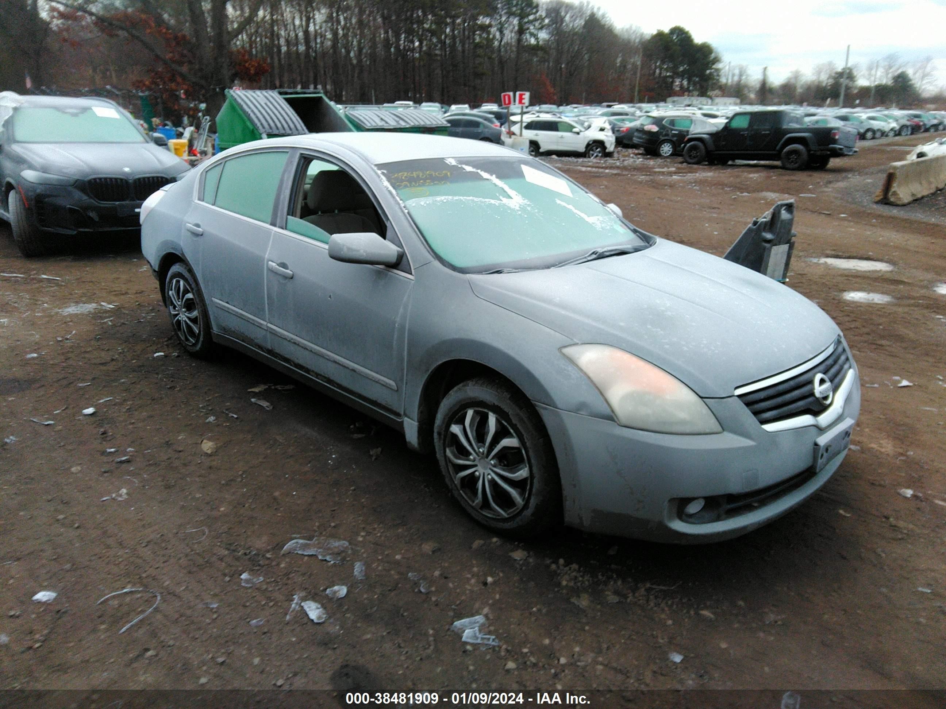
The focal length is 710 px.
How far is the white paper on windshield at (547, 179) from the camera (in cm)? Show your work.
Endpoints: (522, 171), (570, 188)
True size ~ 29.2 cm
Size in pixels = sqrt((570 - 522)**2 + (188 - 171)**2) = 51 px
Depth = focal length * true size / size in pixels = 710 * 29.2 / 51 = 406.5 cm
